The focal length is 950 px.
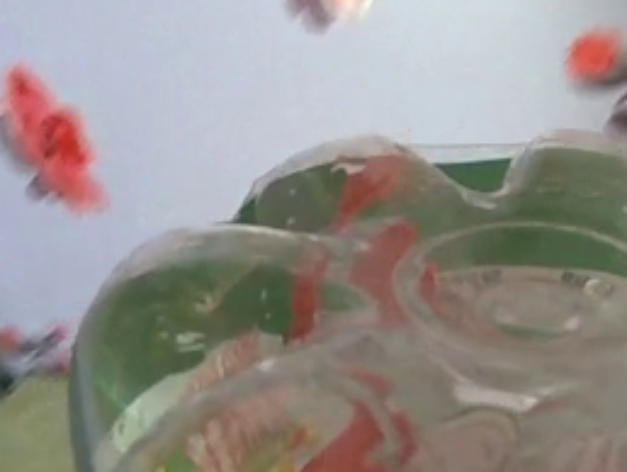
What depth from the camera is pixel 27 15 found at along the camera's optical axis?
680mm

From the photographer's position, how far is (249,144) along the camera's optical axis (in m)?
0.66

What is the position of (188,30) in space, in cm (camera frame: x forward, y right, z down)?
(62.2, -7.5, -12.7)

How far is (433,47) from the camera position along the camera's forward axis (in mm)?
542

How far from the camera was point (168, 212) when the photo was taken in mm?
733

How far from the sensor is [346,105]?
1.957 ft

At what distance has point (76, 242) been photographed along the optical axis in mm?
805

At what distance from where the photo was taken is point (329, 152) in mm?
624

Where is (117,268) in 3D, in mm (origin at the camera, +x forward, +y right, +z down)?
(799, -153, 27)

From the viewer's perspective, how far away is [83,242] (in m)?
0.80

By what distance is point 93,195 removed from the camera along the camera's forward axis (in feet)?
2.50
